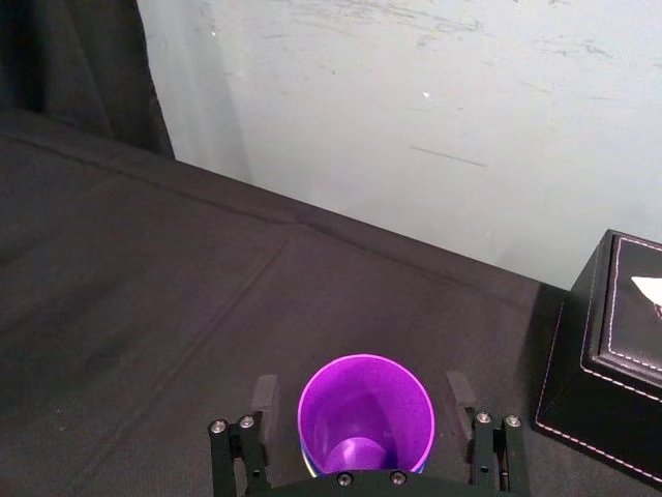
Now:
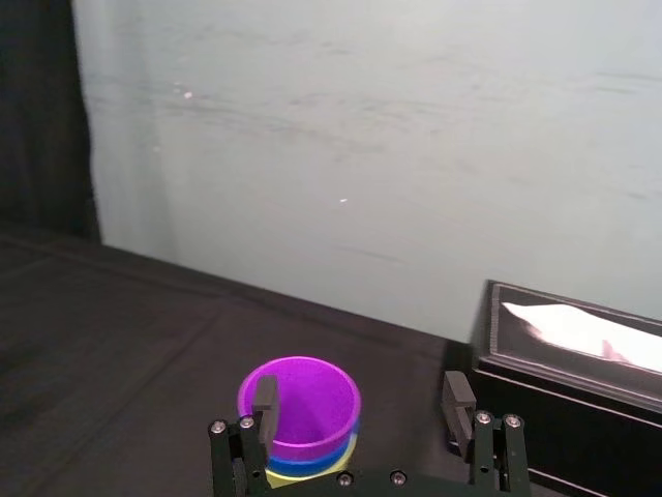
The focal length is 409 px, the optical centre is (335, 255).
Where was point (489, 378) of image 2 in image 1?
[594, 378]
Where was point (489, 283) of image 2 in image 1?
[612, 236]
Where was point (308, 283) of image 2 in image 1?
[383, 187]
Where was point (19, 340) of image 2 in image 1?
[97, 272]
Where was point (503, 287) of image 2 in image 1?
[628, 242]
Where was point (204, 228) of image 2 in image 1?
[271, 125]
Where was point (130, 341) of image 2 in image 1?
[197, 276]
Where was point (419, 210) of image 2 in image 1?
[520, 108]
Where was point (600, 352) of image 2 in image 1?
out of view
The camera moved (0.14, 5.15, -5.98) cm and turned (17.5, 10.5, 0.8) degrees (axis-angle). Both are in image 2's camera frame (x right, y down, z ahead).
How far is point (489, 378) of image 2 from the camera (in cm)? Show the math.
Same point in image 1: (594, 378)
Lens distortion: small
Corrected for the turn = (594, 378) rotated by (-17.5, -10.5, -0.8) degrees = (530, 508)
Parallax in y = 508 - 378 = 130 px
Pixels from centre = 508 - 255 = 253 px
Depth = (focal length * move down - pixels from centre * move ahead) / parallax = (409 * 5.15 - 253 * (-5.98)) / 130 = (2106.35 - (-1512.94)) / 130 = 3619.29 / 130 = 27.8 cm
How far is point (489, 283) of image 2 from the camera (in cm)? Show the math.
Same point in image 1: (612, 236)
Lens distortion: small
Corrected for the turn = (612, 236) rotated by (-17.5, -10.5, -0.8) degrees = (520, 356)
Parallax in y = 356 - 283 = 73 px
Pixels from centre = 356 - 255 = 101 px
Depth = (focal length * move down - pixels from centre * move ahead) / parallax = (409 * 5.15 - 101 * (-5.98)) / 73 = (2106.35 - (-603.98)) / 73 = 2710.33 / 73 = 37.1 cm
